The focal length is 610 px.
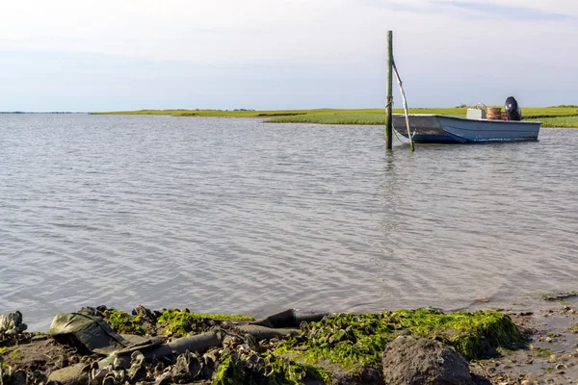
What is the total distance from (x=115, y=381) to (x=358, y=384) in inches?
73.2

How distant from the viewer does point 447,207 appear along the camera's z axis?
15.4 metres

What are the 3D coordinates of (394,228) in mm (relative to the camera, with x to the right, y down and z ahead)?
(2193, 751, 12727)

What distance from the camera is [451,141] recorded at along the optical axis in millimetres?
36625

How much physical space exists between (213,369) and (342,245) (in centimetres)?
668

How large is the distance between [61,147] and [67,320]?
39277mm

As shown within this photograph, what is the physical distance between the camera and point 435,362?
4684 millimetres

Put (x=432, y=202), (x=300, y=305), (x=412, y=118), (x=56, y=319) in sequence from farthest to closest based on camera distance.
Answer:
(x=412, y=118)
(x=432, y=202)
(x=300, y=305)
(x=56, y=319)

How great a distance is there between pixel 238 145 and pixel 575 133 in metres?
29.1

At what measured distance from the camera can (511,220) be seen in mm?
13633

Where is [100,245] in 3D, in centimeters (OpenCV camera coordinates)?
(-337, 96, 1096)

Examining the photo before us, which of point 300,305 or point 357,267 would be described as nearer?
point 300,305

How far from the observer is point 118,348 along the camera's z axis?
4961 mm

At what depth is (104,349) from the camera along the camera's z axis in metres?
4.97

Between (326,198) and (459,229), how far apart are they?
4996 millimetres

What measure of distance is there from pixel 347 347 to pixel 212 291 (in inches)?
137

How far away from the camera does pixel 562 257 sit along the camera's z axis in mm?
10109

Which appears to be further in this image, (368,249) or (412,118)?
(412,118)

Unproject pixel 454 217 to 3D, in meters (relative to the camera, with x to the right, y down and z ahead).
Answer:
(3.78, 0.56, 14.02)

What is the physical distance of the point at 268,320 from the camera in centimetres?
609

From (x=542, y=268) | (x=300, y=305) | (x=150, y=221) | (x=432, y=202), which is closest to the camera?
(x=300, y=305)

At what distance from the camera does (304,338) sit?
18.2 ft

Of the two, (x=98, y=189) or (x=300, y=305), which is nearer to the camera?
(x=300, y=305)
